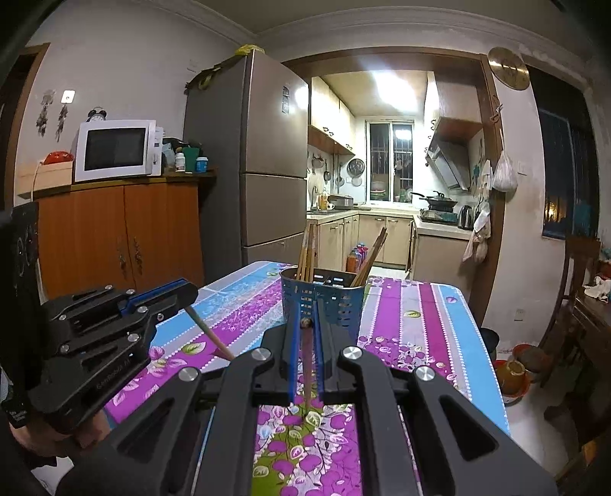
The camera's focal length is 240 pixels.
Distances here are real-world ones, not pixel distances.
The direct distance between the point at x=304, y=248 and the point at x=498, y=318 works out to 160.3 cm.
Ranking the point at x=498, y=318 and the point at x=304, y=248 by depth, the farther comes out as the point at x=498, y=318.
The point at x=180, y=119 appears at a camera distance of 118.0 cm.
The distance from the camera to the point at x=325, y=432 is 23.6 cm.
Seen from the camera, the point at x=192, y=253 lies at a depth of 108.5 cm.
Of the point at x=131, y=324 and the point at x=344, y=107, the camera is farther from the point at x=344, y=107.
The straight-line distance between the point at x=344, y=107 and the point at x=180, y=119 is 234.3 cm.
